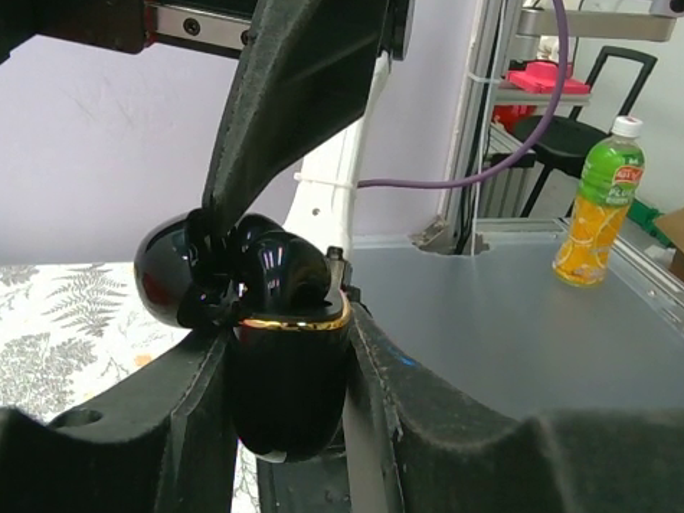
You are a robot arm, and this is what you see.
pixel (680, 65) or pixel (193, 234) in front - Pixel (193, 234).
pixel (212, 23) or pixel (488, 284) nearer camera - Pixel (212, 23).
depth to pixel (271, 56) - 120 millimetres.
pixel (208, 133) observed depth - 713 millimetres.
